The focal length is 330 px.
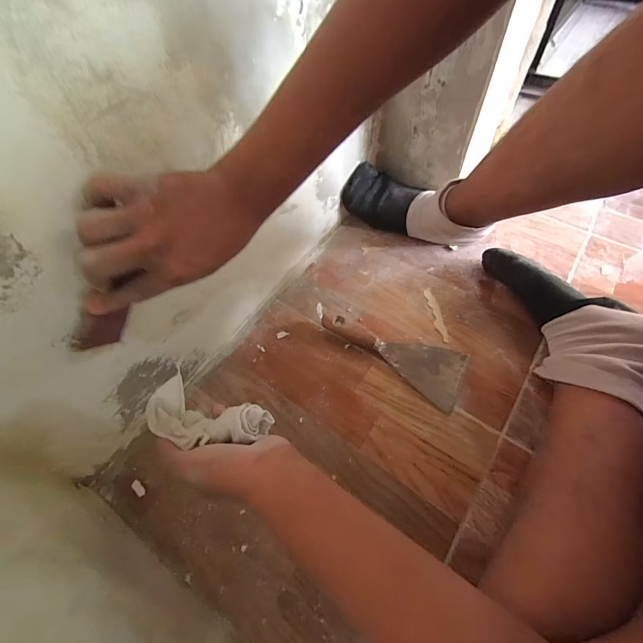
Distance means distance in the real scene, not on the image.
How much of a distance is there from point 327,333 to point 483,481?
261 millimetres

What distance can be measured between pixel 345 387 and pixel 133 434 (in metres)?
0.269

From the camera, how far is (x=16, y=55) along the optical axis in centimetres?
17.7

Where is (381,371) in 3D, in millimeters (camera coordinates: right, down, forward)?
(80, 67, 443)

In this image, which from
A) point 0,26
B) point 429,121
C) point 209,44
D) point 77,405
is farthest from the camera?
point 429,121

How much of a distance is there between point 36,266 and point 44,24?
0.142 m

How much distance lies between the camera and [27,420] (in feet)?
0.925

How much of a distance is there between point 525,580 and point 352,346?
0.951 ft

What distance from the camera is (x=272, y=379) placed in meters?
0.449

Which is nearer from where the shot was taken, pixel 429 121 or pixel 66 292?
pixel 66 292

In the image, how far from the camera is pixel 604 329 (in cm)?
38.4

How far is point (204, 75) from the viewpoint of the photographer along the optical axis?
262 millimetres

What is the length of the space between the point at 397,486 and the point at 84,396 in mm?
340

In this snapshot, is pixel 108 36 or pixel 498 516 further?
pixel 498 516

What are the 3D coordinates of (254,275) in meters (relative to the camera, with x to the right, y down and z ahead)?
(-0.090, -0.063, 0.445)

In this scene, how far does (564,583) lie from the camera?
0.814 ft

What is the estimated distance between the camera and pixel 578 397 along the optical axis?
1.174 feet

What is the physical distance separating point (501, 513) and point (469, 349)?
195 mm

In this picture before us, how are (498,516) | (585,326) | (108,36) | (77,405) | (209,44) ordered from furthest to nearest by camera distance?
1. (585,326)
2. (498,516)
3. (77,405)
4. (209,44)
5. (108,36)

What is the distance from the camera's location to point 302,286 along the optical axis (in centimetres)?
52.2

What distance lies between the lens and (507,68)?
53.8 cm

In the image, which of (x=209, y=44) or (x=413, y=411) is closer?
(x=209, y=44)

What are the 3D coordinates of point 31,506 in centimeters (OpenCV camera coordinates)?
(-23.5, 15.0, 26.8)
